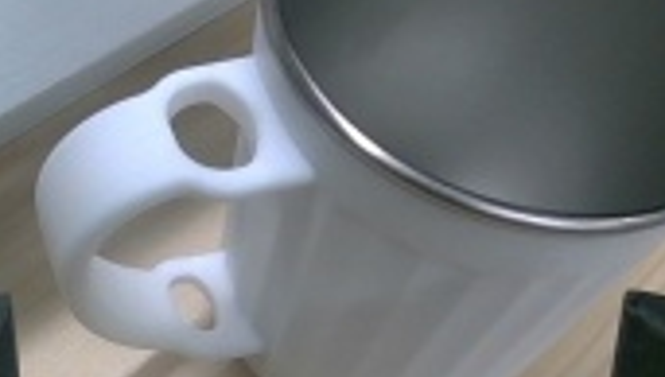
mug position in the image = (456,274)
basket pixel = Basket not visible
